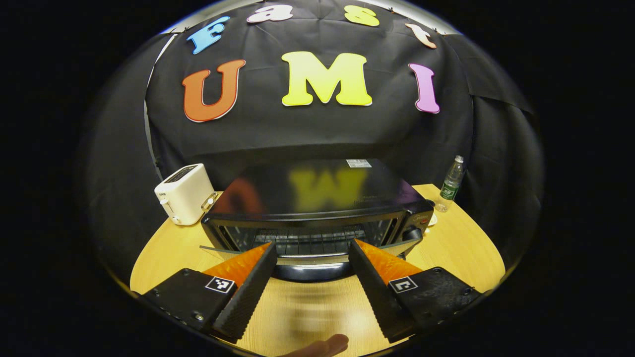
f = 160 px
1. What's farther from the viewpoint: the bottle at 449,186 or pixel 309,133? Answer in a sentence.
Pixel 309,133, it's more distant.
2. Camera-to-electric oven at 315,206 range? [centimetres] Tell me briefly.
Roughly 18 cm.
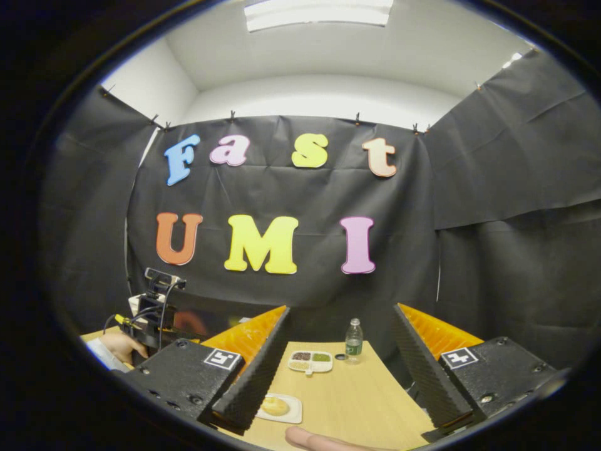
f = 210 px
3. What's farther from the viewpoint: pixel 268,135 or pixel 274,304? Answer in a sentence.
Pixel 268,135, it's more distant.
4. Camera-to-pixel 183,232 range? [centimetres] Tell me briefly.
Roughly 95 cm.
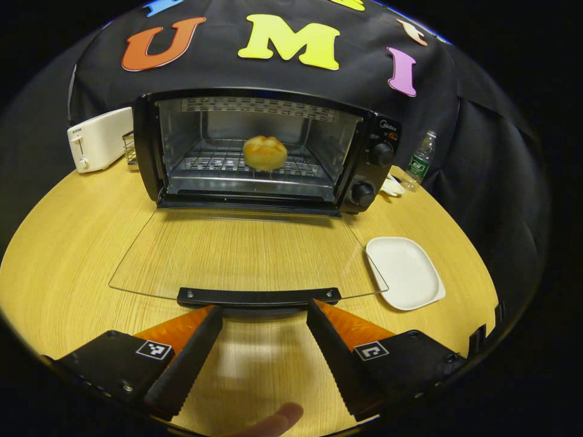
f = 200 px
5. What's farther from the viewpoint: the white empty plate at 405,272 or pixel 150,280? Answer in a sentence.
The white empty plate at 405,272, it's more distant.
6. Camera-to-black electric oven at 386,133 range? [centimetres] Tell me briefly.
Roughly 20 cm.
